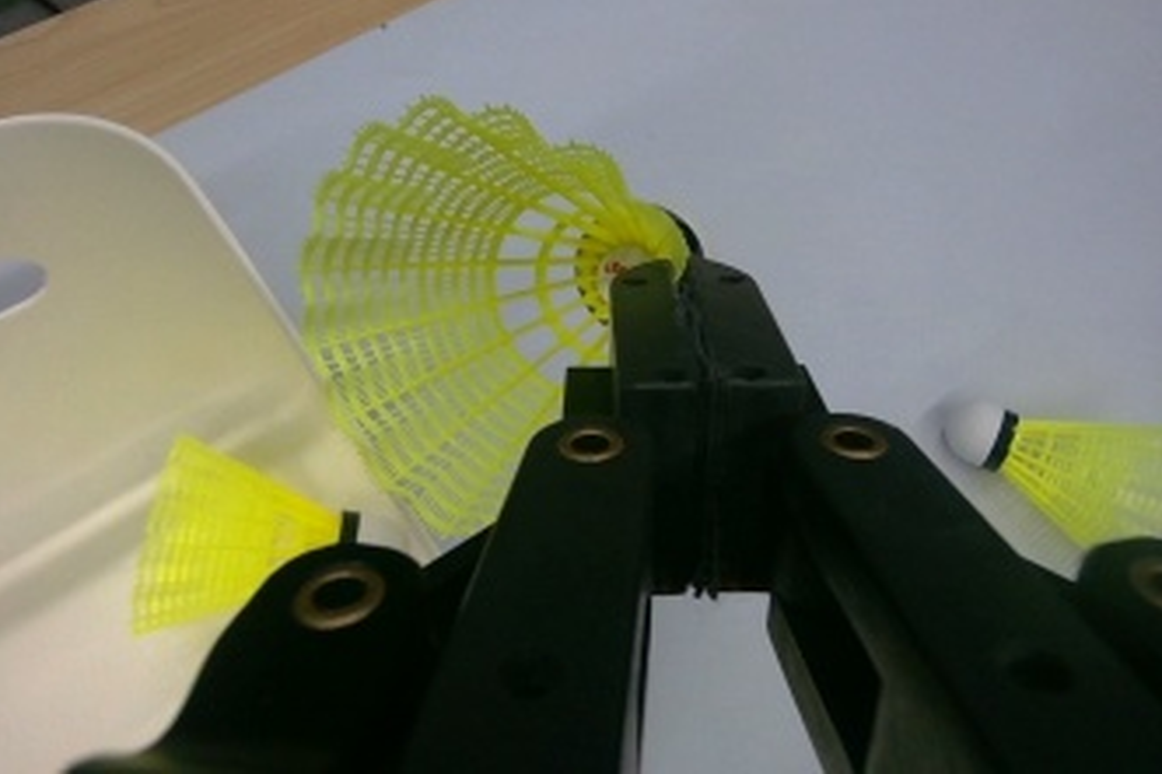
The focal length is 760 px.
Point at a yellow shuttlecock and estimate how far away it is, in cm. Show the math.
Position in the image: (1100, 474)
Opposite edges: (1058, 527), (1071, 423)
Size in the image = sqrt((1071 - 1058)^2 + (527 - 423)^2) = 105 px
Actual size: about 4.3 cm
Depth = focal length * actual size / size in the image = 760 * 4.3 / 105 = 31.1 cm
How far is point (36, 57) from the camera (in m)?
0.353
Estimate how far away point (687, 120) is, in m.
0.367
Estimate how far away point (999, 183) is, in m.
0.379
